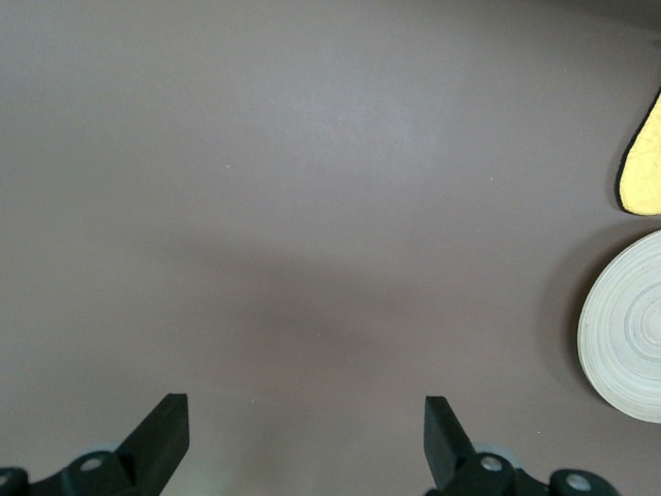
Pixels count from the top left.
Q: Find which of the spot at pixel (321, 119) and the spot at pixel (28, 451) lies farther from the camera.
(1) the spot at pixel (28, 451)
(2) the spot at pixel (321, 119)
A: 1
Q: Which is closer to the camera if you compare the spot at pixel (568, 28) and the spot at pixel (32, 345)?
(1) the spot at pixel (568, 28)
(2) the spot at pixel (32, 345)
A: 1
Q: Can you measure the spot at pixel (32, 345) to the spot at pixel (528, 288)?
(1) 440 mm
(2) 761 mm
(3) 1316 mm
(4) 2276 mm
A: 2
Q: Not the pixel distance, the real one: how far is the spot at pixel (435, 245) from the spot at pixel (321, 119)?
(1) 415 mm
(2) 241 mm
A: 2
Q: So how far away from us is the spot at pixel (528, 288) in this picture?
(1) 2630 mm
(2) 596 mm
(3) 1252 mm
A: 2
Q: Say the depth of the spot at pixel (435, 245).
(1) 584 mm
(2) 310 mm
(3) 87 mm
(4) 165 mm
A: 1
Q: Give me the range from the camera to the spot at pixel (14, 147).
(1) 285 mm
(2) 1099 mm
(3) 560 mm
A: 3
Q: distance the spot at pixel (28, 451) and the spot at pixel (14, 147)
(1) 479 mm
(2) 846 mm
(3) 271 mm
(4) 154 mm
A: 1
